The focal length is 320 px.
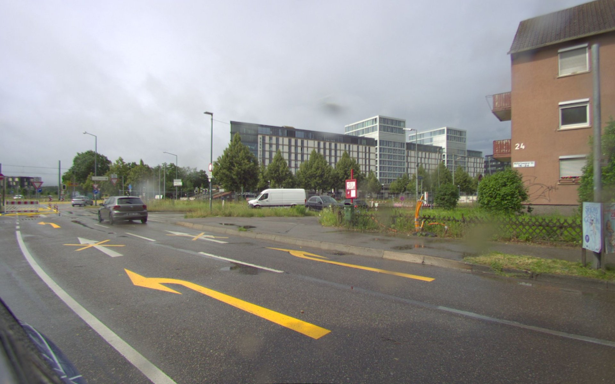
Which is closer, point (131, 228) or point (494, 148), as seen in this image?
point (131, 228)

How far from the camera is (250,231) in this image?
12.3 metres

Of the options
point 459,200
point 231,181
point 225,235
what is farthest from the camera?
point 231,181

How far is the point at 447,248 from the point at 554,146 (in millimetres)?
11579

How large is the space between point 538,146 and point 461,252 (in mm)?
11361

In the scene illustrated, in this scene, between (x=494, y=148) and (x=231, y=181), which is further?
(x=231, y=181)

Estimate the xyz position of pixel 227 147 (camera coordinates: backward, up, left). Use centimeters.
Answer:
(-6935, 928, 1629)

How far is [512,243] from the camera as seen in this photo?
9.08 metres

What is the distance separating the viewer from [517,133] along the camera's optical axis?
1799cm

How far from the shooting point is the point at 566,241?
849 cm

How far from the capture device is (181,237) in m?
11.7

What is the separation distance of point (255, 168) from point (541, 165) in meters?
58.5

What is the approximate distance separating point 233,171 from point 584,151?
182 ft

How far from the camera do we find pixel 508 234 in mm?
9388

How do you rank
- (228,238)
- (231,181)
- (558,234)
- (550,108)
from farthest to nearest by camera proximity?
(231,181), (550,108), (228,238), (558,234)

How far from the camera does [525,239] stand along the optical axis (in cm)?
906

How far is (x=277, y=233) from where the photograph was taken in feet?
38.7

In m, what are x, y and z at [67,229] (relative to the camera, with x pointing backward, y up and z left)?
(-15.30, -1.79, 11.28)

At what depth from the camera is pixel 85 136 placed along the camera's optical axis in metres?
45.2

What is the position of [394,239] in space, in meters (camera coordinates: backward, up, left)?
(-11.75, -1.75, -3.37)

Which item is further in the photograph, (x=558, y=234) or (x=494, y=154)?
(x=494, y=154)

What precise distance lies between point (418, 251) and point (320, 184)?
64.4m

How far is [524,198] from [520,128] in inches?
197
